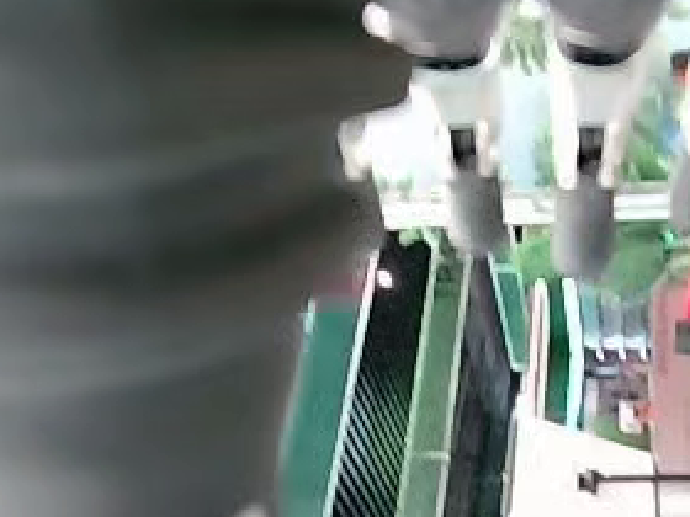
What is the distance between the spot at pixel [210, 481] and the spot at pixel [607, 107], measured point to point (inches)? Round it.
=> 4in
dist the spot at pixel [314, 237] to the spot at pixel [575, 97] (inches)? Round it.
=> 4in
Is the spot at pixel [141, 466] nearer to the camera than the spot at pixel [575, 97], or the other way round?
=> the spot at pixel [141, 466]
Along the optical axis, what's the offset from the spot at pixel [210, 481] to the spot at pixel [607, 121] (inches)? Round it.
=> 3in
Identify whichever of the spot at pixel [607, 107] and the spot at pixel [112, 486] lies farther from the camera.
=> the spot at pixel [607, 107]
Now find how far the spot at pixel [141, 466] is from the spot at pixel [607, 121]. Give it in inches. Round it.
=> 5in
